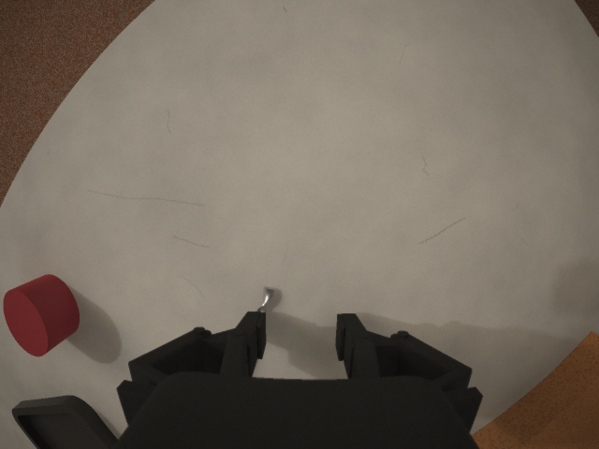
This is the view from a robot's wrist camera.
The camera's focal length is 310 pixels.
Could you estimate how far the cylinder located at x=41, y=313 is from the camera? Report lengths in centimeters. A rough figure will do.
12 cm
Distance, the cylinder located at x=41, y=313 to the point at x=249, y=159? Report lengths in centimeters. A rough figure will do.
14 cm
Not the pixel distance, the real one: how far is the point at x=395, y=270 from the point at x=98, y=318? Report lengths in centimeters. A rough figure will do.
17 cm
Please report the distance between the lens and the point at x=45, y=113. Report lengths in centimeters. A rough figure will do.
71 cm
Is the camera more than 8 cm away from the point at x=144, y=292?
Yes
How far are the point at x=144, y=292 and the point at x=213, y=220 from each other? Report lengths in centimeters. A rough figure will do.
6 cm
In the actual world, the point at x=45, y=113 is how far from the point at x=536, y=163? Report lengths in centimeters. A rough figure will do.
115 cm
